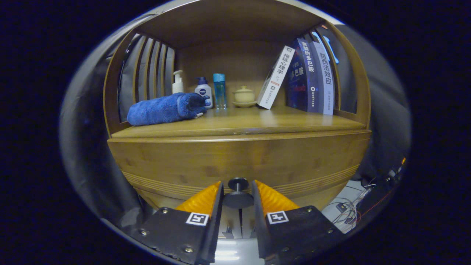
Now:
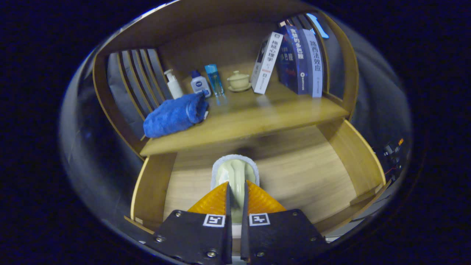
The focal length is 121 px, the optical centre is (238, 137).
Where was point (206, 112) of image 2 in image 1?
[200, 112]
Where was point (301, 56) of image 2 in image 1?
[311, 69]
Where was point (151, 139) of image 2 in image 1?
[131, 127]
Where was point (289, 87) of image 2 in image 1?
[297, 107]
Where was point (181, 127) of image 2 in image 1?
[166, 117]
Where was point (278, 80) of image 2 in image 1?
[285, 104]
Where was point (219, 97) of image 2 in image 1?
[219, 110]
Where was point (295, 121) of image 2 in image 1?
[308, 125]
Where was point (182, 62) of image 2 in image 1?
[194, 69]
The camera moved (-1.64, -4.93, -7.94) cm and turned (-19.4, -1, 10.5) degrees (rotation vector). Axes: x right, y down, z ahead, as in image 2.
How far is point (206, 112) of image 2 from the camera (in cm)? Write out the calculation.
Match in image 1: (200, 112)
Lens distortion: too large to triangulate
Estimated depth: about 30.5 cm
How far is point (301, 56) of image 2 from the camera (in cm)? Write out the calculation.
Match in image 1: (311, 69)
Lens distortion: too large to triangulate
Estimated depth: about 21.2 cm
